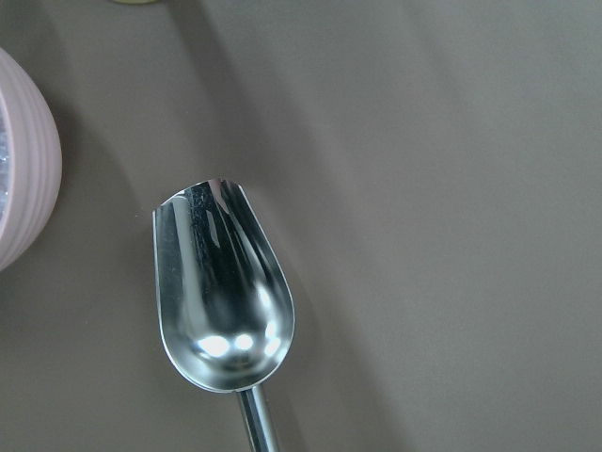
What's the z-distance of pixel x=393, y=89 from the camera?
Answer:
approximately 0.299 metres
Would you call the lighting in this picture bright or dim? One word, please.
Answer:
Dim
How far off is pixel x=559, y=374 from pixel x=453, y=371?
Answer:
approximately 0.071 metres
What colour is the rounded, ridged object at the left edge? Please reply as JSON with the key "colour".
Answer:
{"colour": "pale pink"}
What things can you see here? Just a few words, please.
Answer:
Metal scoop, part of a pale pink round container, edge of a yellowish object, grey surface
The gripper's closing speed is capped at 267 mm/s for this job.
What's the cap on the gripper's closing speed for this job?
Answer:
267 mm/s
Tell me the distance between the camera and the metal scoop located at x=221, y=292.
Answer:
approximately 0.305 metres
